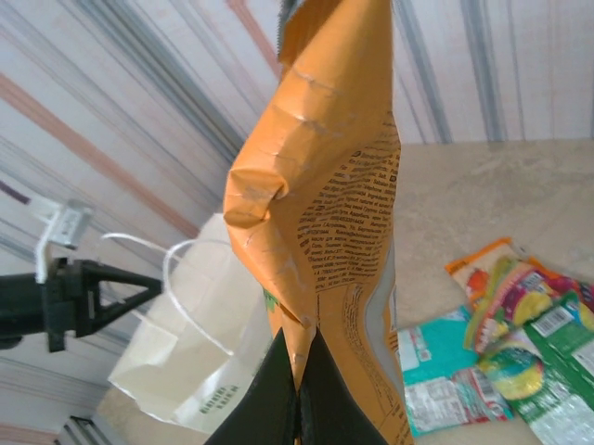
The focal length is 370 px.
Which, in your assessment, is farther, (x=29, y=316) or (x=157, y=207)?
(x=157, y=207)

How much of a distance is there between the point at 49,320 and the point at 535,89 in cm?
63.7

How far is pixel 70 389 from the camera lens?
769 mm

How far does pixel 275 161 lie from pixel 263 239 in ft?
0.054

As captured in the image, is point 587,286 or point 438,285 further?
point 438,285

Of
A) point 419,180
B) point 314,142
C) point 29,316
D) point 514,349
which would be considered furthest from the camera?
point 419,180

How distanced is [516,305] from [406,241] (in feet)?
0.642

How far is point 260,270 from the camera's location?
0.079m

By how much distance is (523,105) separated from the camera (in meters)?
0.534

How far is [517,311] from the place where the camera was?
0.418 metres

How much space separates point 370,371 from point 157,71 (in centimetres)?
87.2

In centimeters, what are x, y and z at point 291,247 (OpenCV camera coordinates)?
(-0.1, 0.6, 8.6)

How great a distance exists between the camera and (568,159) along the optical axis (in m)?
0.526

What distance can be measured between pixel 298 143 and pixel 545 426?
1.415 feet

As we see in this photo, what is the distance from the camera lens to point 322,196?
0.092m

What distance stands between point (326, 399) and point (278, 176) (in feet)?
0.141

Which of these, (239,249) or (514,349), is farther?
(514,349)

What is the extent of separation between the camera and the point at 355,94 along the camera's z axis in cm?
8.1

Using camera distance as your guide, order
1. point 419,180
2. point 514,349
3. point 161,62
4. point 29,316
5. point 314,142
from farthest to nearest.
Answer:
point 161,62 > point 419,180 > point 514,349 > point 29,316 > point 314,142

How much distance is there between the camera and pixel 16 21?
0.639 metres

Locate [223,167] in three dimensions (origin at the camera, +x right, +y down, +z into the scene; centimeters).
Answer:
(-19.7, -14.6, 100.6)

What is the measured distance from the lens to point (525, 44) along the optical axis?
0.462 metres

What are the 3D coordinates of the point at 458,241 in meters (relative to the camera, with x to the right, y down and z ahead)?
(0.245, 0.032, 0.545)
